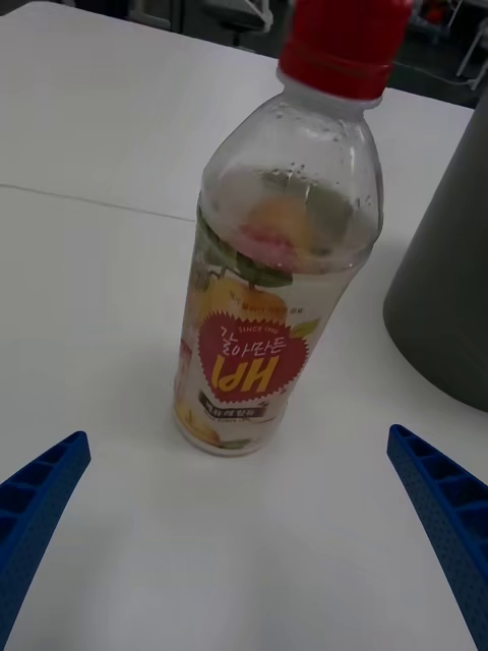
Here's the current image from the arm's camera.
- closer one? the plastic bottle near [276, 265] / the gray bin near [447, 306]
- The plastic bottle
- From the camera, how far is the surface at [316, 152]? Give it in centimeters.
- ~12.0 centimeters
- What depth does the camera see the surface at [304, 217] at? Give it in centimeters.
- ~12.6 centimeters
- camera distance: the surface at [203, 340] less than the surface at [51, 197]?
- Yep
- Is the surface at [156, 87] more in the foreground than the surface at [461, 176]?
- Nope
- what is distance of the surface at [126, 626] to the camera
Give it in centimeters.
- ~17.4 centimeters
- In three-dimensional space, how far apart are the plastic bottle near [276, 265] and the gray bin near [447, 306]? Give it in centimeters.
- ~18.5 centimeters
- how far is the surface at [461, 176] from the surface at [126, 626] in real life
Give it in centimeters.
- ~30.4 centimeters
